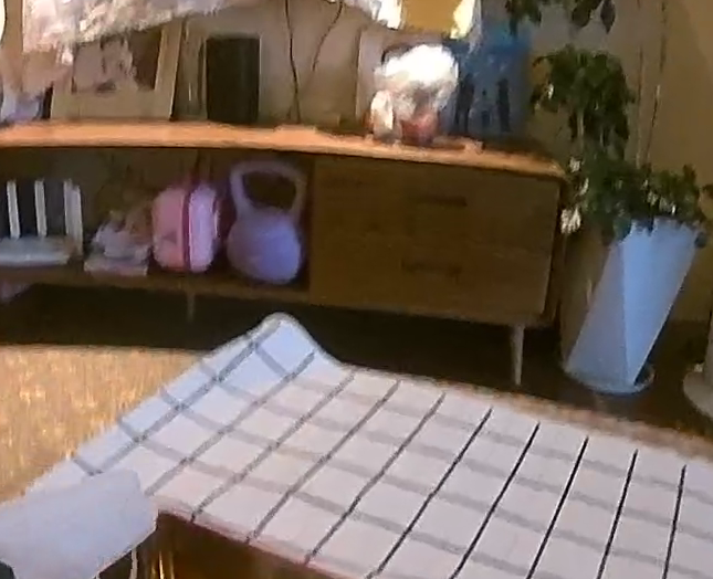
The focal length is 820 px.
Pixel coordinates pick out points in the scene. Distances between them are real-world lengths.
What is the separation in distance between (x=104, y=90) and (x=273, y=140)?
54.0 centimetres

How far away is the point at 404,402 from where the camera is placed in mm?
624

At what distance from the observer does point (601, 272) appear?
1.681 meters

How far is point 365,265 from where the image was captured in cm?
174.6

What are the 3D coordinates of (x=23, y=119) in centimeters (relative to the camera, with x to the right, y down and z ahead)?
(-83.7, -47.1, 199.0)

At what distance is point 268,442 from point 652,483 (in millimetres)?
272

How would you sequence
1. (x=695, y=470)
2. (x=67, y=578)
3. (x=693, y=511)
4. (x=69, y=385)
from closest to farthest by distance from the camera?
(x=67, y=578)
(x=693, y=511)
(x=695, y=470)
(x=69, y=385)

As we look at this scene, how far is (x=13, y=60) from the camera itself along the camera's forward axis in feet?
6.289

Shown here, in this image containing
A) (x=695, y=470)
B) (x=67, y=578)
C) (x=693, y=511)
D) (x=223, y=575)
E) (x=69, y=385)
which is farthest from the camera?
(x=69, y=385)

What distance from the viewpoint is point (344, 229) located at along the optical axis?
1.729 m

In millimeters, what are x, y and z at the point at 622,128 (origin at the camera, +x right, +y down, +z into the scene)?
(593, -377, 1758)

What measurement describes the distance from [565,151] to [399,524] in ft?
5.006

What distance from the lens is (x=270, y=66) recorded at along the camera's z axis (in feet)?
6.517

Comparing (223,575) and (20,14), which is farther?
(20,14)

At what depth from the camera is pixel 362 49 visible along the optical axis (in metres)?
1.938

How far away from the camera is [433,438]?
1.893 feet

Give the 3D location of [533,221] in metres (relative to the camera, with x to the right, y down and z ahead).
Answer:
(0.363, -0.148, 1.673)

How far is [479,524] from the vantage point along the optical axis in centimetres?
48.2

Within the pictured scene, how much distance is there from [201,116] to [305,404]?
4.907ft

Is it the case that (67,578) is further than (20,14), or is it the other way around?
(20,14)

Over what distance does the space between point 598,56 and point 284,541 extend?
1.559 meters

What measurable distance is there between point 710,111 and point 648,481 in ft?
4.753

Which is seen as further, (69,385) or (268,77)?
(268,77)
